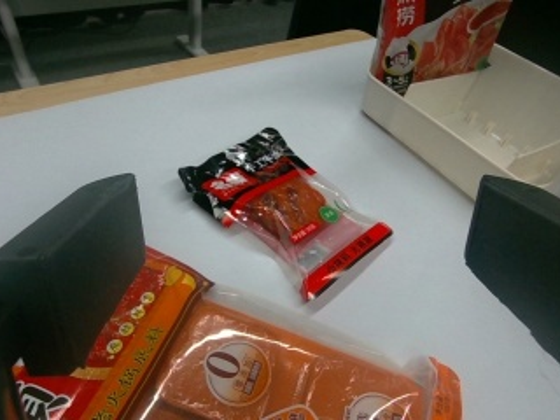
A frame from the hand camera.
Q: Of the cream tray at pixel [524, 123] and point [195, 345], which lies nearer to the camera?
A: point [195, 345]
Q: Work out which of point [121, 399] and point [431, 289] is closer to the camera.
A: point [121, 399]
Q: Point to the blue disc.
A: blue disc not found
